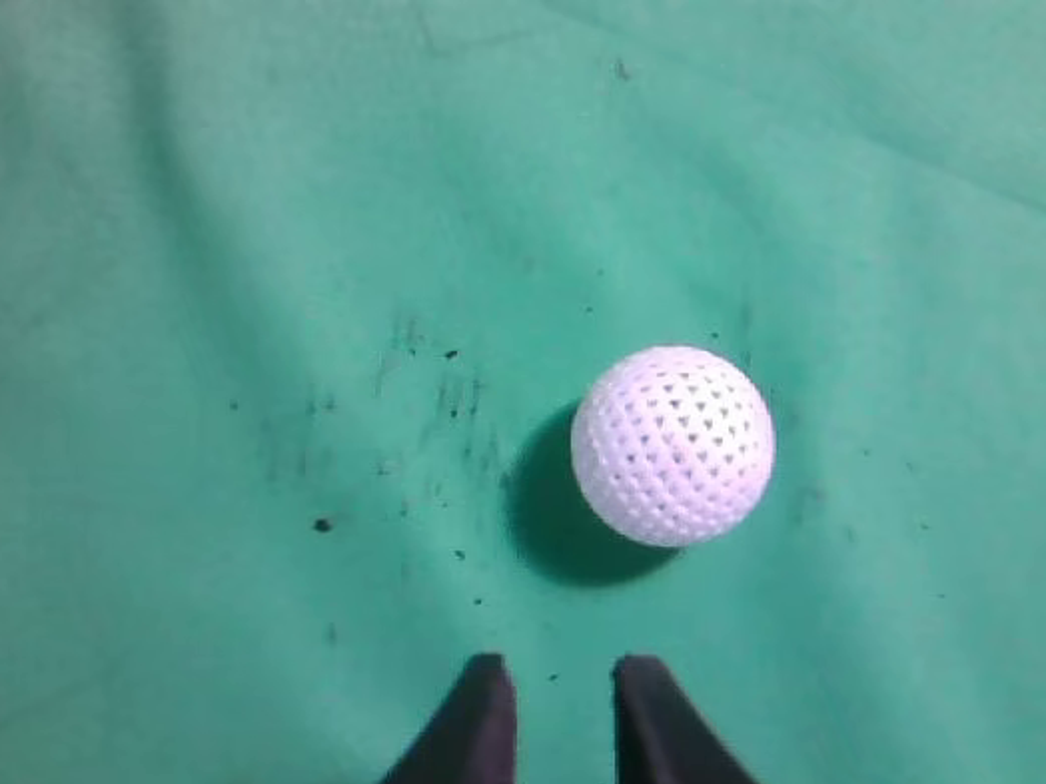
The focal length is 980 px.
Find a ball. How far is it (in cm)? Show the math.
Position in the image: (673, 447)
Endpoints: (571, 446), (775, 446)
Size in pixels = 775 - 571 = 204 px
Physical size ~ 4.0 cm
Depth = focal length * physical size / size in pixels = 980 * 4.0 / 204 = 19.2 cm
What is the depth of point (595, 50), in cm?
22.8
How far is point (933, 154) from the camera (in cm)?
22.4
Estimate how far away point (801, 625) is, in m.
0.217
